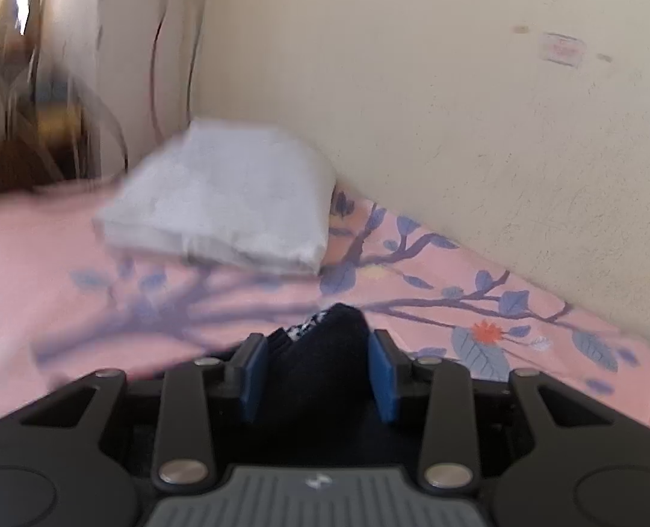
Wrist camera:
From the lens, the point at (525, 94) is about 36.7 cm away.
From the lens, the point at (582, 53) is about 31.6 cm away.
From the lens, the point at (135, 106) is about 66.6 cm away.
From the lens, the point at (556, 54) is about 33.2 cm away.
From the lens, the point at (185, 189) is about 44.3 cm away.
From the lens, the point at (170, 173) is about 46.6 cm away.
